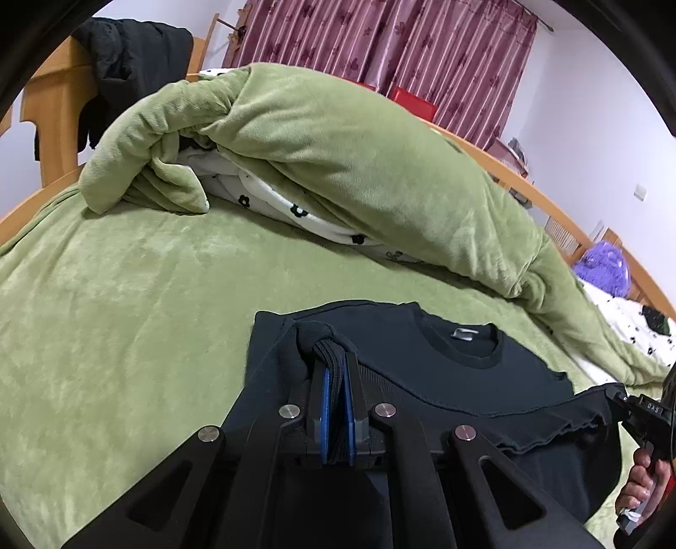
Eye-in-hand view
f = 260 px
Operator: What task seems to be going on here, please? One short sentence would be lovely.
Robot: A dark garment laid out on a bed seems to be being folded or straightened with grippers.
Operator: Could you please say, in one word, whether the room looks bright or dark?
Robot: Bright
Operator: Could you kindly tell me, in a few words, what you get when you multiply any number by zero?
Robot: Always zero
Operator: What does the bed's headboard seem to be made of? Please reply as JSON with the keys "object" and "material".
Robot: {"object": "headboard", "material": "wood"}
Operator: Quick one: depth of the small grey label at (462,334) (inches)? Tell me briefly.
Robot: The small grey label at (462,334) appears at a camera distance of 13.5 inches.
